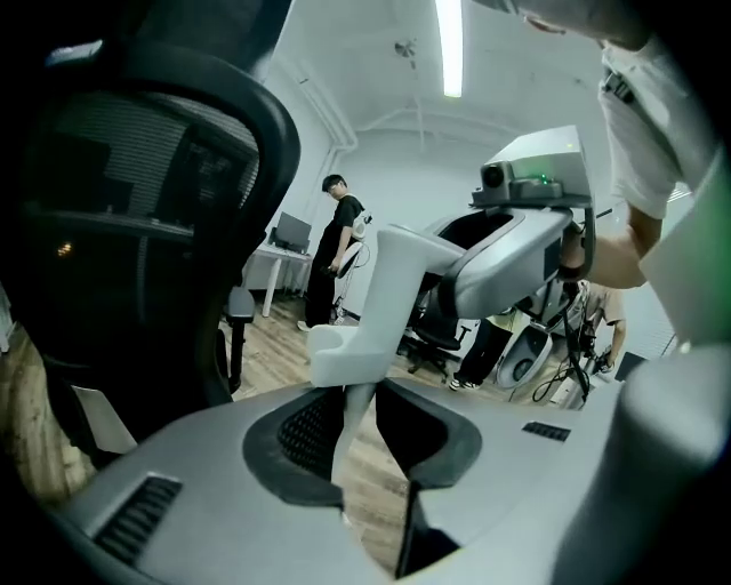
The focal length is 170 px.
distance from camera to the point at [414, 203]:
2.44 meters
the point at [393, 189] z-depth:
2.51 meters
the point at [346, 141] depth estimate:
2.33 meters
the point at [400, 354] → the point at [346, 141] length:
3.45 meters
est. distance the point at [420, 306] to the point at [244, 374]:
2.01 meters
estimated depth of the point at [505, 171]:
0.09 meters
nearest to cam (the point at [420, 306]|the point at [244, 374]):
the point at [244, 374]
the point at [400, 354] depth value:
2.11 meters
